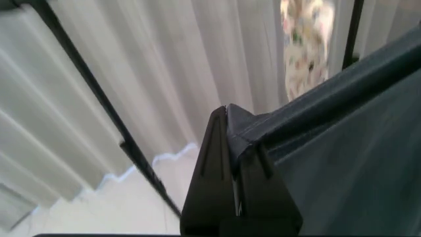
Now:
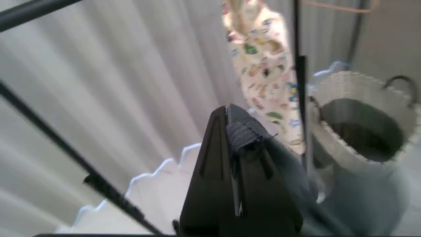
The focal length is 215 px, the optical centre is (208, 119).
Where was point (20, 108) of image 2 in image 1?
[80, 65]
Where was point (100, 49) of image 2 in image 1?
[148, 27]
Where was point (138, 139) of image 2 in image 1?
[167, 119]
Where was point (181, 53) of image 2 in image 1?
[223, 41]
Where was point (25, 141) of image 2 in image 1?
[69, 103]
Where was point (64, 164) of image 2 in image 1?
[97, 131]
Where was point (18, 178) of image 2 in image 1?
[58, 135]
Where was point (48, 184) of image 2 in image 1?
[81, 147]
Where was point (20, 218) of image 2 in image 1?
[54, 172]
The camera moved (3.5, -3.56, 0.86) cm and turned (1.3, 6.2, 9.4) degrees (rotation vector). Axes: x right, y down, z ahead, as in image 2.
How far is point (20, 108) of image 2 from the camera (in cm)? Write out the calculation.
In image 1: (80, 65)
Lens distortion: too large to triangulate
Depth ≈ 41.8 cm
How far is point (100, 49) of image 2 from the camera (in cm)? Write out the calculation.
In image 1: (148, 27)
Lens distortion: small
Without the rotation = (148, 27) rotated by (-1.3, -6.2, -9.4) degrees = (108, 42)
Disparity in x = 108 - 100 = 8 px, too small to triangulate
Depth ≈ 99.1 cm
